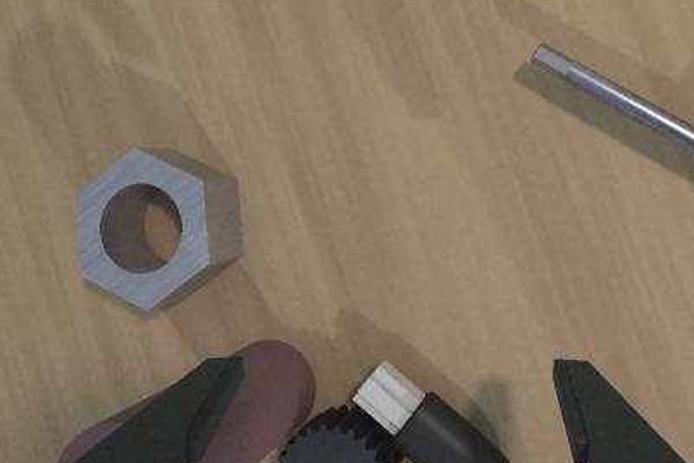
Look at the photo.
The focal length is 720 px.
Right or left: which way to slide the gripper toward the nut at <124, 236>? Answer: Left
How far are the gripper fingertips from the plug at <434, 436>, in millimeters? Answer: 45 millimeters
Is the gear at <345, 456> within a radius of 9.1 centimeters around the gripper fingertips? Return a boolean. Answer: True
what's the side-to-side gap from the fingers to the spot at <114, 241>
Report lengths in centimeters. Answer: Left by 8.3 centimeters
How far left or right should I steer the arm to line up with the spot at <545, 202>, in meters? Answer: Right by 0.037 meters
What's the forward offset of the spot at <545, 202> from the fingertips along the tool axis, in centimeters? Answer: 5.2 centimeters
